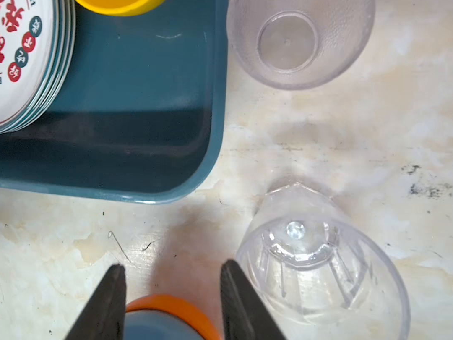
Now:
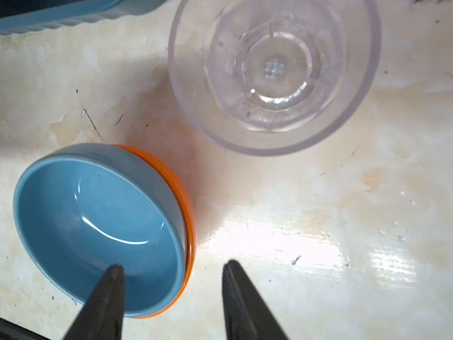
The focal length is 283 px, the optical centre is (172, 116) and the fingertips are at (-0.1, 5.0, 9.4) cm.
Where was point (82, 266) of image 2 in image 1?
out of view
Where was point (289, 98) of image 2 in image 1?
[309, 255]
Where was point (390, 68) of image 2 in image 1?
[392, 241]
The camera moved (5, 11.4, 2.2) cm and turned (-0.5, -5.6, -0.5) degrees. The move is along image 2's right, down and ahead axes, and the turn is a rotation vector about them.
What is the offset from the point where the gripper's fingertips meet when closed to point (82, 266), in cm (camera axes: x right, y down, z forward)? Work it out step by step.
Match in image 1: out of view, so can't triangulate
Depth ~ 21.1 cm
Right of the camera ~ -6.7 cm
Down from the camera ~ 10.5 cm
From the fingertips = (right, down, depth) - fingertips = (-6.7, 10.5, 21.1) - (-0.1, 5.0, 9.4) = (-6.6, 5.5, 11.7) cm
Is that point where the fingertips would close? no
